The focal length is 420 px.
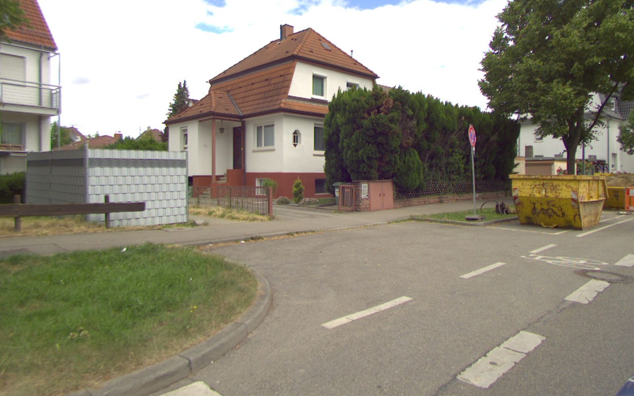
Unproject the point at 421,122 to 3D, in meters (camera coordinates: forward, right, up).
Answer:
(16.77, 4.16, 2.90)

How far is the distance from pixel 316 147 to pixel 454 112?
23.3 ft

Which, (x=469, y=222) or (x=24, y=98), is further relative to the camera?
(x=24, y=98)

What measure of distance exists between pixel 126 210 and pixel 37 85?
35.2 feet

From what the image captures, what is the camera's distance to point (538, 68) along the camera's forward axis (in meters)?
18.7

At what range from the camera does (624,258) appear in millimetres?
7753

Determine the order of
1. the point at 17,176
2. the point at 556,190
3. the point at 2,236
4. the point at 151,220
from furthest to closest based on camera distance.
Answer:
the point at 17,176 > the point at 556,190 > the point at 151,220 > the point at 2,236

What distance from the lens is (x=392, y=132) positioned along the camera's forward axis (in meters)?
15.1

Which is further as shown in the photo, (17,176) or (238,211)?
(17,176)

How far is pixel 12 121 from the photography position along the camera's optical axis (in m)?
17.2

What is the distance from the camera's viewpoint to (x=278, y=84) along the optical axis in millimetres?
20804

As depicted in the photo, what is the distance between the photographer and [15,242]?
7304mm

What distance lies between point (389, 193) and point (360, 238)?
7.31 m

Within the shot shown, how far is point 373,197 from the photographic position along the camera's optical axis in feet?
51.7

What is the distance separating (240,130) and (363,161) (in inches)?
381

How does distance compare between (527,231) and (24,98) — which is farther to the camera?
(24,98)

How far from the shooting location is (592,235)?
10.5 m

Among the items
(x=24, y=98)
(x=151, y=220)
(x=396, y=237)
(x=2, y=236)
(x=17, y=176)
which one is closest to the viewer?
(x=2, y=236)

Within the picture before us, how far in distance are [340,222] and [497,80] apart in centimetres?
1450

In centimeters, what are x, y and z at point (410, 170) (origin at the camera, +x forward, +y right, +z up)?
(1677, 371, 107)

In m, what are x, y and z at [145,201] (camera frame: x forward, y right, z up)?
(10.01, -4.13, -0.09)

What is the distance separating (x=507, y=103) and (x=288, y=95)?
1131cm

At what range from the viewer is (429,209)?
53.4 ft
